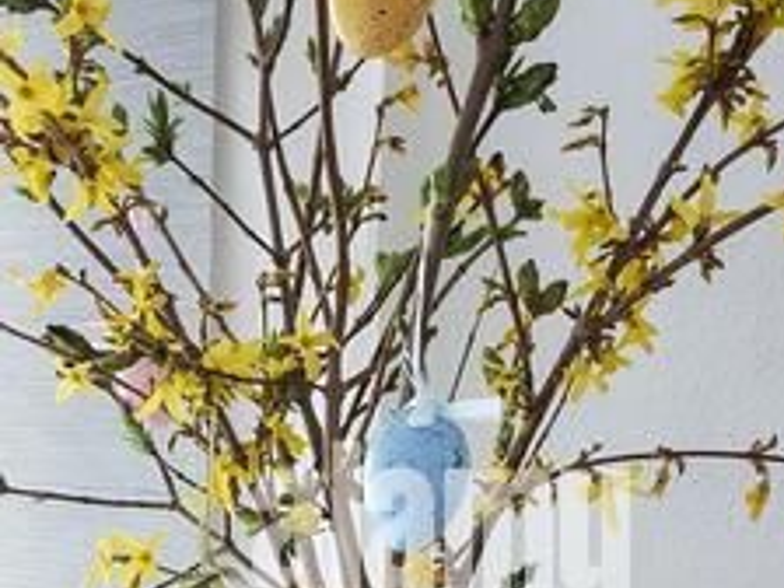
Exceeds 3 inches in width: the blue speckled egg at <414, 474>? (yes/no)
No.
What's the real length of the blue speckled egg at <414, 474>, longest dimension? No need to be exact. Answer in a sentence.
A ruler laid along the blue speckled egg at <414, 474> would read about 2 inches.
